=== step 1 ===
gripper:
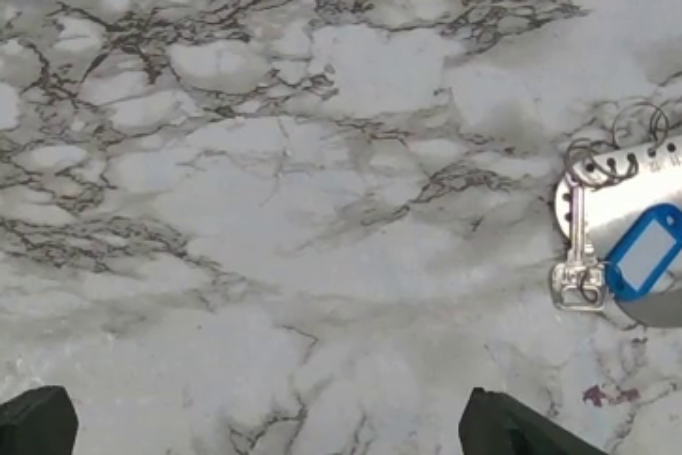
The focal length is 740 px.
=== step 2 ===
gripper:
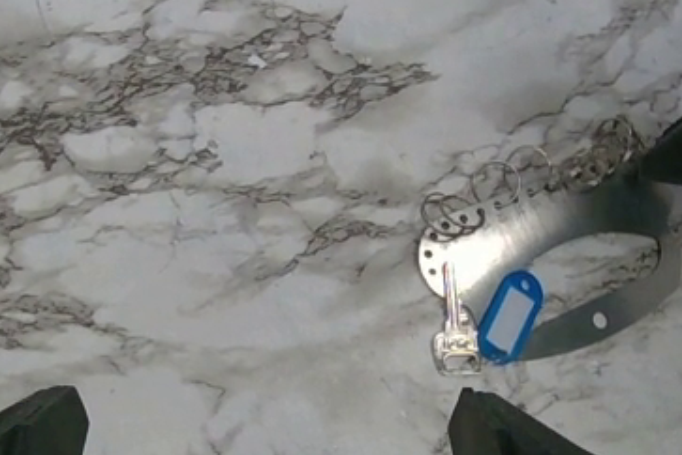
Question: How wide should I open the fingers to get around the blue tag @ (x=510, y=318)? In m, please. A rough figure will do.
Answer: ~0.02 m

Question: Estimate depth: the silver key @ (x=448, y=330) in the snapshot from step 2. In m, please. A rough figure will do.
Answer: ~0.34 m

